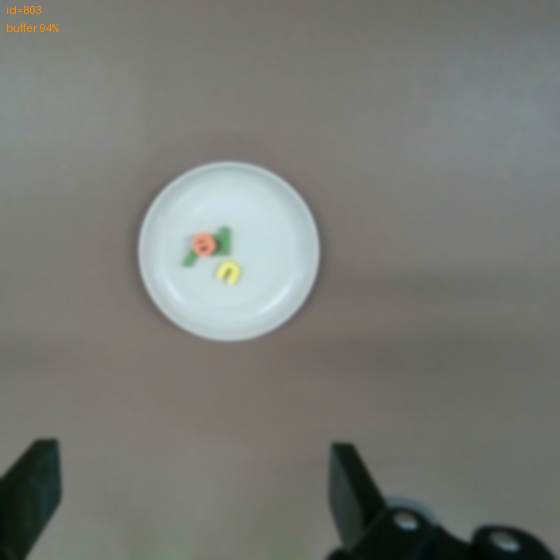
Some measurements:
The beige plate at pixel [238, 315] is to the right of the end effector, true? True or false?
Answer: True
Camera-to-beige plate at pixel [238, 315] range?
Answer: 53.9 centimetres
